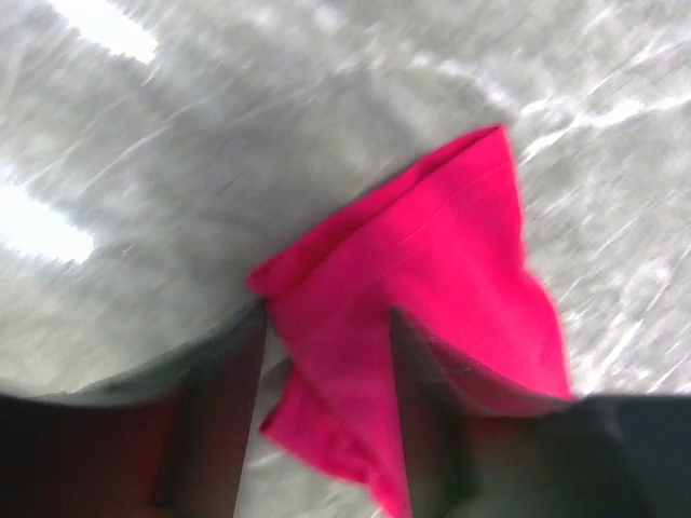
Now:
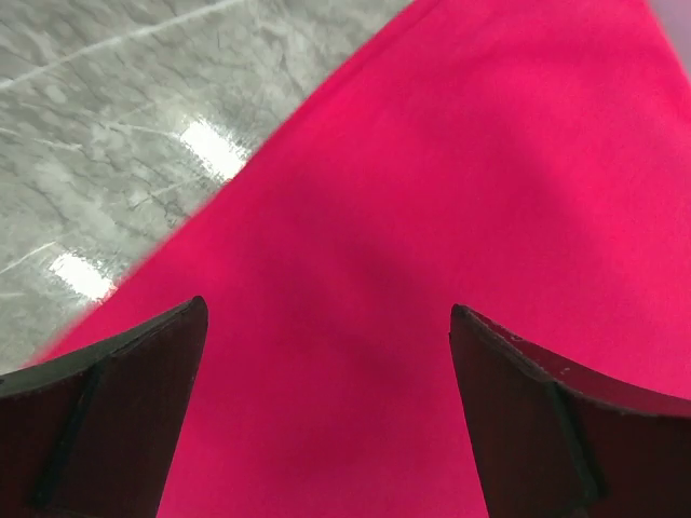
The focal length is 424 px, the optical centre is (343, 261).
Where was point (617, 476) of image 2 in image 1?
on the gripper
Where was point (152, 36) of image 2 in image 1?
out of view
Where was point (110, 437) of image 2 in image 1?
on the gripper
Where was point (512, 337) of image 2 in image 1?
on the gripper
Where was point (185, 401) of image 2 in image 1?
on the gripper
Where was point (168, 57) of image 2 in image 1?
out of view
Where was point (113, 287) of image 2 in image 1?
out of view
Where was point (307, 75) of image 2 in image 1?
out of view
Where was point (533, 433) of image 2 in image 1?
on the gripper
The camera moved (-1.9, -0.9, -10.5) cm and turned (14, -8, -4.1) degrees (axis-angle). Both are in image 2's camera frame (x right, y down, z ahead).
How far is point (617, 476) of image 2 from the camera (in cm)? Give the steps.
In image 1: it moves with the camera, so can't triangulate
Depth by eye ~ 6.0 cm
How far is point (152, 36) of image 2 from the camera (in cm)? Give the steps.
In image 1: out of view, so can't triangulate
Depth by eye ~ 20.9 cm
